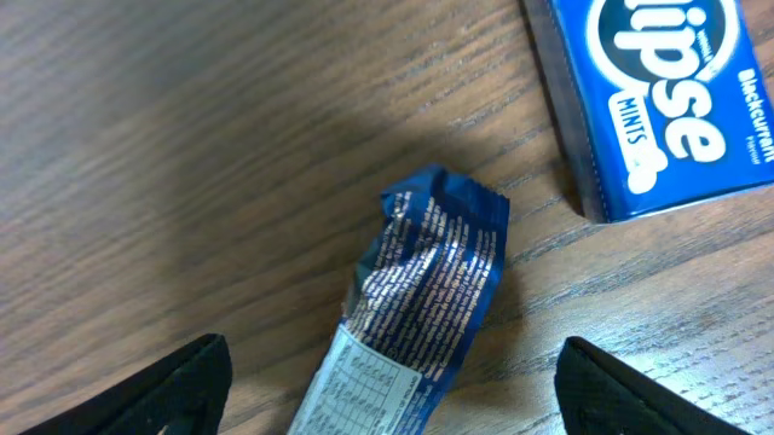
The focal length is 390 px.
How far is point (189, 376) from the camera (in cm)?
7.8
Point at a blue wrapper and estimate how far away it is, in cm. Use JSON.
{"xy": [423, 273], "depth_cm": 9.2}
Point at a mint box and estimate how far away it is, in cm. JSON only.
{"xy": [659, 97], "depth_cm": 8.6}
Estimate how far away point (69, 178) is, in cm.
13.3
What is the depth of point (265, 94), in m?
0.124
